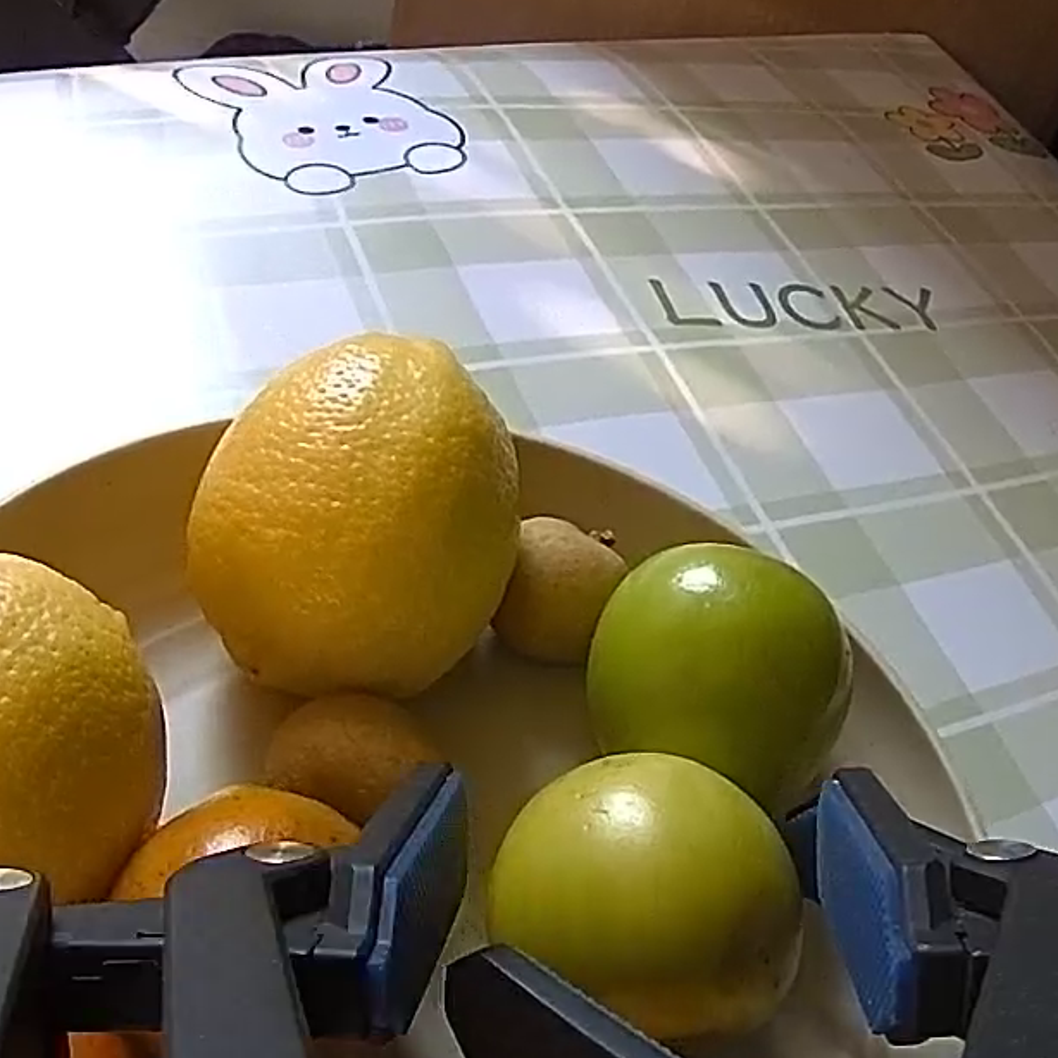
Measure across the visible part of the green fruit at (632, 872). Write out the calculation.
Physical span ≈ 4.3 cm
Opposite edges: (523, 808), (795, 970)
Span in pixels = sqrt((795 - 523)^2 + (970 - 808)^2) = 317 px
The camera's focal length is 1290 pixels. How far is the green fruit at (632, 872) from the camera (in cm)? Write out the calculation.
Depth = focal length * physical span / span in pixels = 1290 * 4.3 / 317 = 17.5 cm
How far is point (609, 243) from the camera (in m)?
0.35
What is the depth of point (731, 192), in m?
0.39
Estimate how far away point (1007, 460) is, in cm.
32.9
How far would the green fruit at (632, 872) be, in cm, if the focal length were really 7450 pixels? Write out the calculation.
Depth = focal length * physical span / span in pixels = 7450 * 4.3 / 317 = 101.1 cm
